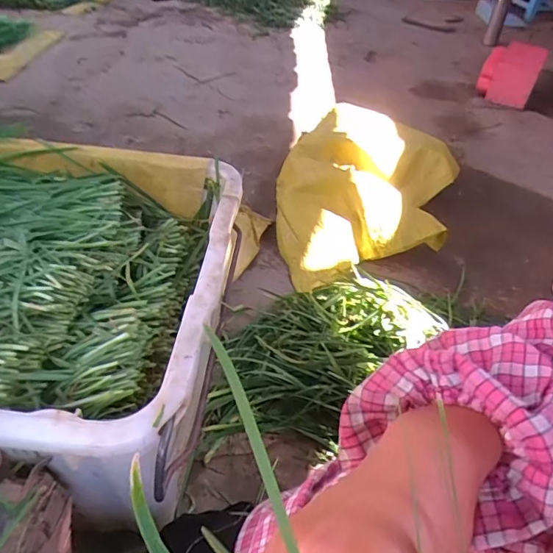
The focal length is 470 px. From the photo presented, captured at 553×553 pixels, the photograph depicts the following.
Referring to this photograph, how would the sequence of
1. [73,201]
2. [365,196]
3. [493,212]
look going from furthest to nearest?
[493,212], [365,196], [73,201]

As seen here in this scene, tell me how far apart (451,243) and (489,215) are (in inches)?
7.39

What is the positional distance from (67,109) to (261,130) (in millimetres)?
674

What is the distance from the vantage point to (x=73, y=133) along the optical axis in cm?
147.6

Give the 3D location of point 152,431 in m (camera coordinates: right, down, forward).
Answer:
(-0.105, 0.132, 0.403)

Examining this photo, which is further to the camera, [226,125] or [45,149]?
[226,125]

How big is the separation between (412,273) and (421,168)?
0.28 meters

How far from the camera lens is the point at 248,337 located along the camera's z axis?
0.89 m

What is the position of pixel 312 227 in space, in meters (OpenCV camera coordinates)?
(0.083, -0.111, 1.078)

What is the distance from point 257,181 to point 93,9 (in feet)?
5.36

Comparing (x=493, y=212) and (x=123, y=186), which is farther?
(x=493, y=212)

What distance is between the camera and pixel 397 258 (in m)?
1.08

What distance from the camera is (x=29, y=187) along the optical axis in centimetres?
71.7

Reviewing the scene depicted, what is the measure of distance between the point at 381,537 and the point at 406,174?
109.1 centimetres

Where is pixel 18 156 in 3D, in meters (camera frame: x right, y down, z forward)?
(-0.400, -0.187, 0.735)

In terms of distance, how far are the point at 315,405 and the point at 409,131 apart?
729 millimetres

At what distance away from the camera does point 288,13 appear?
2125 millimetres

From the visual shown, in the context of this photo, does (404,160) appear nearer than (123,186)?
No

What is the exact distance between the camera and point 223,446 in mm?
775

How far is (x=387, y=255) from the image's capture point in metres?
1.06

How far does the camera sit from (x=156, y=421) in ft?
1.33

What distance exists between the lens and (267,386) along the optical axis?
2.576 feet

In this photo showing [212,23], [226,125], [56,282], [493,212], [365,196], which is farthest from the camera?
[212,23]
